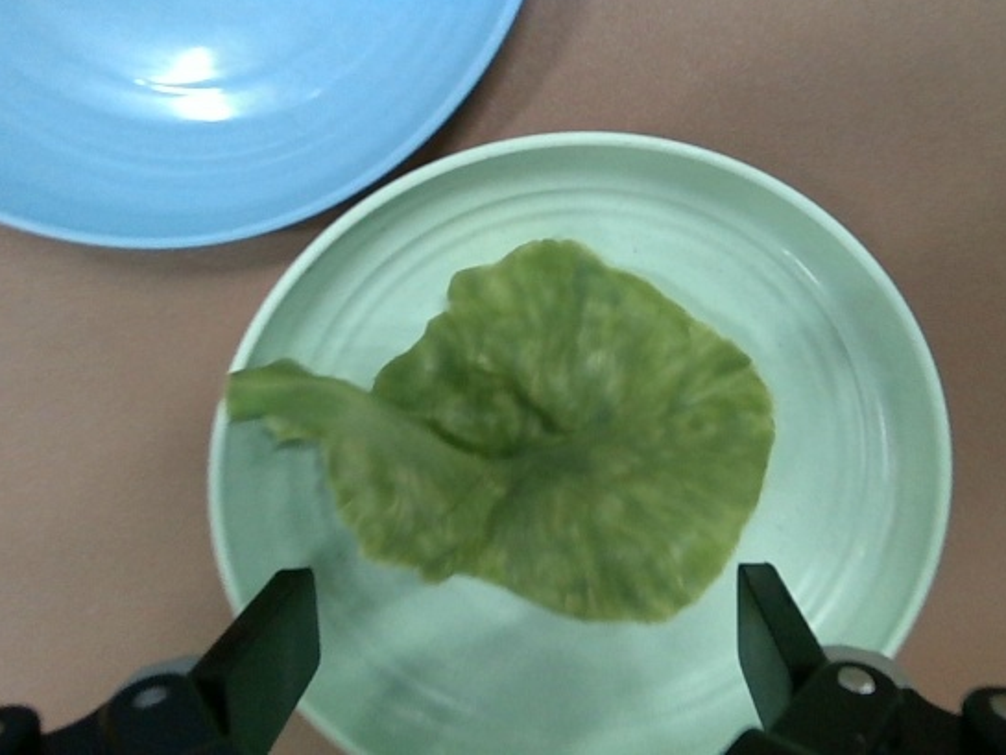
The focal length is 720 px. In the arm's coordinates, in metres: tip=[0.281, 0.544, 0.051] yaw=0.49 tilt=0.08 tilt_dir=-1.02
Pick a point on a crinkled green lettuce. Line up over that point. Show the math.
Crinkled green lettuce: pixel (565, 442)
Spot straight below the gripper: (536, 496)
Offset right in the picture ≈ 0.008 m
Offset up in the picture ≈ 0.016 m
Picture right, in the arm's axes = (cos(yaw), sin(yaw)) = (cos(0.49), sin(0.49)) = (0.882, 0.471)
Picture up, in the arm's axes = (-sin(yaw), cos(yaw)) = (-0.471, 0.882)
Move = offset right × picture right + offset up × picture up = 0.008 × (0.882, 0.471) + 0.016 × (-0.471, 0.882) = (0.000, 0.018) m
New position = tip + move = (0.281, 0.544) + (0.000, 0.018) = (0.281, 0.562) m
Distance to move = √(0.000² + 0.018²) = 0.018 m
Lined up before moving (within 0.02 m)? 0.018 < 0.02, so yes
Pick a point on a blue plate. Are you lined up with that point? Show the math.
Blue plate: pixel (222, 48)
Spot straight below the gripper: (536, 496)
Offset right in the picture ≈ -0.079 m
Offset up in the picture ≈ 0.124 m
Picture right, in the arm's axes = (cos(yaw), sin(yaw)) = (cos(0.49), sin(0.49)) = (0.882, 0.471)
Picture up, in the arm's axes = (-sin(yaw), cos(yaw)) = (-0.471, 0.882)
Move = offset right × picture right + offset up × picture up = -0.079 × (0.882, 0.471) + 0.124 × (-0.471, 0.882) = (-0.128, 0.072) m
New position = tip + move = (0.281, 0.544) + (-0.128, 0.072) = (0.153, 0.616) m
Distance to move = √((-0.128)² + 0.072²) = 0.147 m
Lined up (within 0.02 m)? 0.147 ≥ 0.02, so no
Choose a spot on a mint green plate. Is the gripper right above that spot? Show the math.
Mint green plate: pixel (451, 667)
Spot straight below the gripper: (536, 496)
Offset right in the picture ≈ -0.028 m
Offset up in the picture ≈ -0.057 m
Picture right, in the arm's axes = (cos(yaw), sin(yaw)) = (cos(0.49), sin(0.49)) = (0.882, 0.471)
Picture up, in the arm's axes = (-sin(yaw), cos(yaw)) = (-0.471, 0.882)
Move = offset right × picture right + offset up × picture up = -0.028 × (0.882, 0.471) + (-0.057) × (-0.471, 0.882) = (0.002, -0.063) m
New position = tip + move = (0.281, 0.544) + (0.002, -0.063) = (0.283, 0.481) m
Distance to move = √(0.002² + (-0.063)²) = 0.063 m
Lined up (within 0.02 m)? 0.063 ≥ 0.02, so no
